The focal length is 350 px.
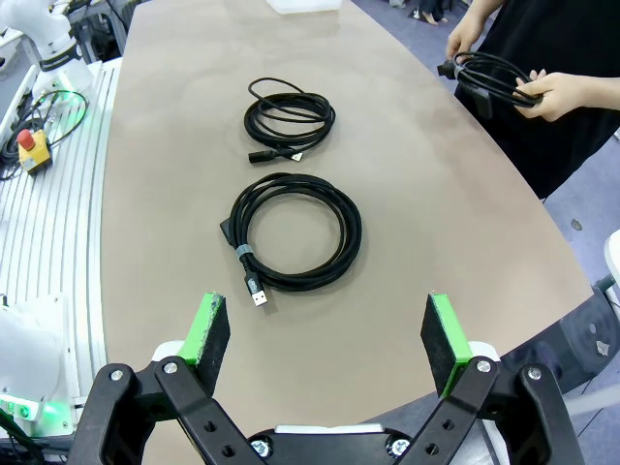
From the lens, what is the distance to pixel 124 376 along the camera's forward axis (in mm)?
84

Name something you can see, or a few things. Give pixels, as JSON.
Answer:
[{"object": "pale tie band", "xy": [244, 249]}]

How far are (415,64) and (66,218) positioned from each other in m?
0.762

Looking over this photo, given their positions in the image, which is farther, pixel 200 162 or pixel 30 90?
pixel 30 90

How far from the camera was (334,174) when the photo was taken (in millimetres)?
451

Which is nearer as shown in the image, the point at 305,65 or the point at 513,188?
the point at 513,188

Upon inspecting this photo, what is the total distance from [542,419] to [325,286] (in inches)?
12.10

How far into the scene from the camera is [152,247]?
388 millimetres

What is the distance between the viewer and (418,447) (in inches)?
2.50

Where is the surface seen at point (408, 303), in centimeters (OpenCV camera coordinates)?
(10.4, 6.6, 36.2)

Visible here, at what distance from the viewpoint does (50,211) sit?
58.7cm

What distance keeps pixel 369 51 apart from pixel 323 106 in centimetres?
24.3

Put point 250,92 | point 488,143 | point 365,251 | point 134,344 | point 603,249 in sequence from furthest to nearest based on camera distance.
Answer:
point 603,249 > point 250,92 > point 488,143 > point 365,251 > point 134,344

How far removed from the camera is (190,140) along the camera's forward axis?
1.578ft

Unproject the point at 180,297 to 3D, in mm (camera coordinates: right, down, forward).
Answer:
(-141, 60, 357)

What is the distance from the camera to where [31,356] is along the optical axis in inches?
14.62

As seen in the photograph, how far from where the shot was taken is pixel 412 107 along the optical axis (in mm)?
535

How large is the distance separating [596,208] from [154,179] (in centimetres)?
225.9
